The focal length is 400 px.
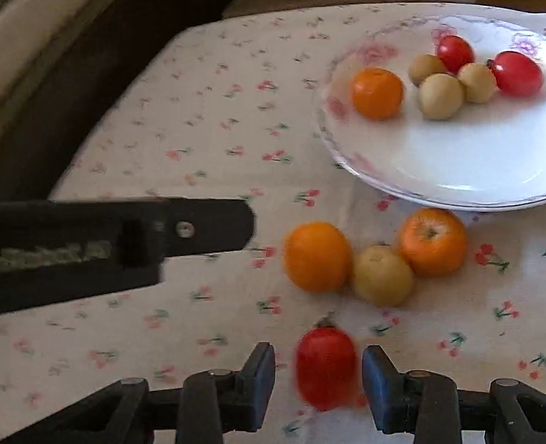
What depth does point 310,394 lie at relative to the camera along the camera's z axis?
161 millimetres

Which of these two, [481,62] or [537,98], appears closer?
[537,98]

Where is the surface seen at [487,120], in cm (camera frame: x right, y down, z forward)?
(13.3, -6.7, 22.5)

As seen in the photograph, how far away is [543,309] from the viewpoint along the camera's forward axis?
0.522 feet

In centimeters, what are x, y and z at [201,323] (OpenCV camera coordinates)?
(-4.0, 5.5, 21.6)

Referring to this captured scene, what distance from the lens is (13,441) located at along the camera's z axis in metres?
0.055

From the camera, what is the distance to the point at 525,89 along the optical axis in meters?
0.214

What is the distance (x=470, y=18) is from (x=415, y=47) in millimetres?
52

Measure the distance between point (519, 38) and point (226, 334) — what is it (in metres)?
0.281

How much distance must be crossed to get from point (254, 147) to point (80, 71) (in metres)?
0.243

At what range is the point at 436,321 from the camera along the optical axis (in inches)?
6.94

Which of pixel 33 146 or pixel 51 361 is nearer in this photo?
pixel 51 361

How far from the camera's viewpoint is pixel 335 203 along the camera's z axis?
23.3 centimetres

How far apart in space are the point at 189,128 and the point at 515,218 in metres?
0.246

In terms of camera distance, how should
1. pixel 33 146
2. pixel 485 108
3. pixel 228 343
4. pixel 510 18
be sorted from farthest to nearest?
pixel 33 146 → pixel 510 18 → pixel 485 108 → pixel 228 343

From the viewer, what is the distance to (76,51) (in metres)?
0.369

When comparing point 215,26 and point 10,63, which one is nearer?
point 10,63

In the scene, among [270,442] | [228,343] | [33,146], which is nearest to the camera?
[270,442]

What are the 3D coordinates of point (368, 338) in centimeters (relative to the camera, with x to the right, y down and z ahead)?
(4.5, 5.5, 18.3)

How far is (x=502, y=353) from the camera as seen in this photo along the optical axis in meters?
0.156

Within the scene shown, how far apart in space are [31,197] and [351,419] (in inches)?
13.18

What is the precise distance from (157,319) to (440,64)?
24.2cm

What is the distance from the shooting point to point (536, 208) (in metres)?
0.187
